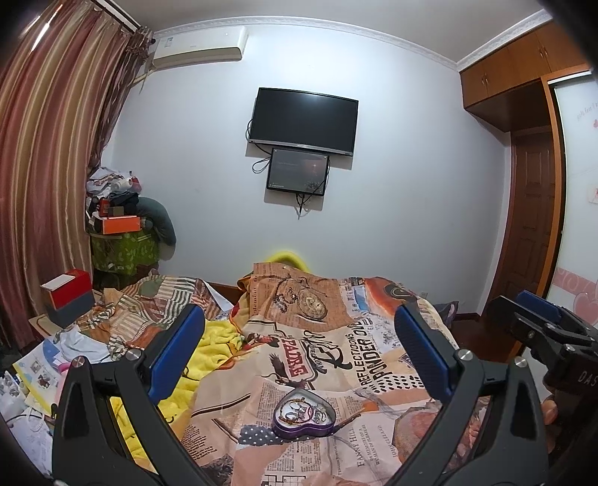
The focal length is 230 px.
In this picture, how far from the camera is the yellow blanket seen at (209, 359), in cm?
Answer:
48.1 centimetres.
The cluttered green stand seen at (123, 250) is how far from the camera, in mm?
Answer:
1172 millimetres.
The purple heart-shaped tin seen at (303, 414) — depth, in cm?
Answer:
29.5 centimetres.
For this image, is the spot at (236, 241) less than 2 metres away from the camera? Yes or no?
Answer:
Yes.
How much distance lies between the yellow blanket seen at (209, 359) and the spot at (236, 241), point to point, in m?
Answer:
1.230 metres.
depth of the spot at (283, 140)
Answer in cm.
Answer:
145.2 centimetres.
